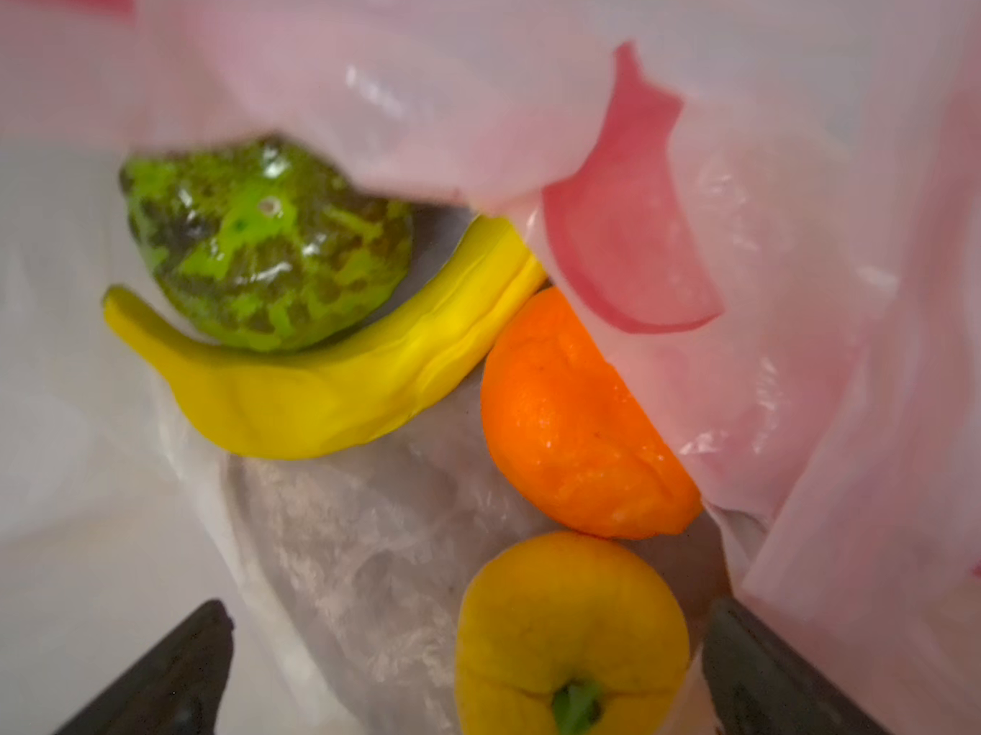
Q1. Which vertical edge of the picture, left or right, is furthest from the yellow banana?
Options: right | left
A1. right

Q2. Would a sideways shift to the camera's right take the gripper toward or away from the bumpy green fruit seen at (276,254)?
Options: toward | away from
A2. away from

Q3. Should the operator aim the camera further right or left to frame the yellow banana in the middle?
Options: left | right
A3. left

